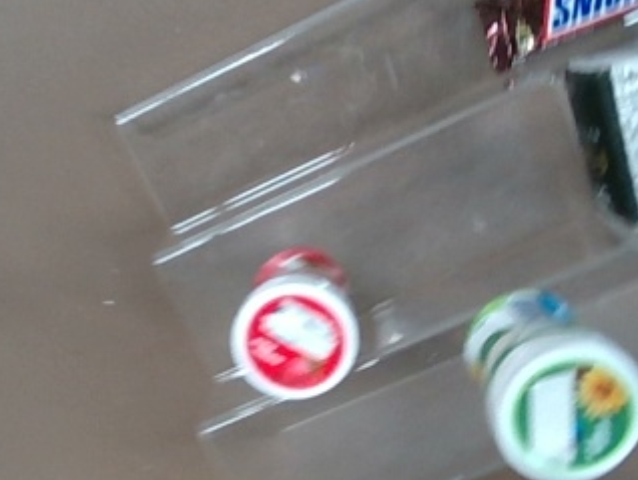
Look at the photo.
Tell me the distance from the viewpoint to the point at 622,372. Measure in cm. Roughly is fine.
I'd say 28 centimeters.
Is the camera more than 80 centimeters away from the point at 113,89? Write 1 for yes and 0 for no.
0
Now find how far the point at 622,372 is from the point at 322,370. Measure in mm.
About 126 millimeters, straight-line.
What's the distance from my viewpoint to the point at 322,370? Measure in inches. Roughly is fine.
The point at 322,370 sits about 13 inches away.
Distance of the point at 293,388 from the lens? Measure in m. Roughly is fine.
Approximately 0.34 meters.
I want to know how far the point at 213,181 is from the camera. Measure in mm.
Close to 501 millimeters.
